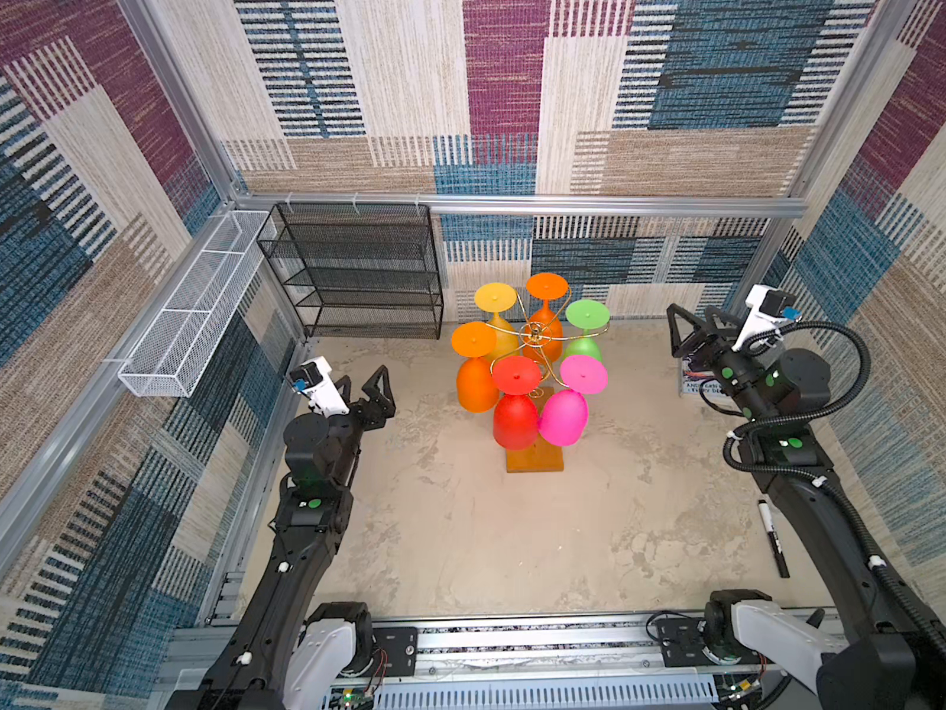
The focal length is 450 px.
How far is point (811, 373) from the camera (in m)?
0.528
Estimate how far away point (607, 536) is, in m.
0.873
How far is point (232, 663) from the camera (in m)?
0.417
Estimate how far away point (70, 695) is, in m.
0.586
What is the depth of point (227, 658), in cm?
42.1
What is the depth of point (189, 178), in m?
0.838
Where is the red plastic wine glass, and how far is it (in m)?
(515, 420), 0.758 m
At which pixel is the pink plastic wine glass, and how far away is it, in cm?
(563, 423), 78.4 cm
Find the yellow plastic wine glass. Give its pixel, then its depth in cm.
(496, 297), 80.6 cm
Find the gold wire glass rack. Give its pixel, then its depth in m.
(536, 458), 0.961 m
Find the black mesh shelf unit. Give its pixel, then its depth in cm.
(346, 270), 112.6 cm
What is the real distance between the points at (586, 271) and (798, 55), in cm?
56.2
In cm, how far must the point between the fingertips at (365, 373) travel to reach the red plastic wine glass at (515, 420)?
26.7
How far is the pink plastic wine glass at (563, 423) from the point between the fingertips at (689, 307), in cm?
28.0
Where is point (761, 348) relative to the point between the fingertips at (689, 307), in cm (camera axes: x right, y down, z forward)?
6.0, 6.8, -9.1
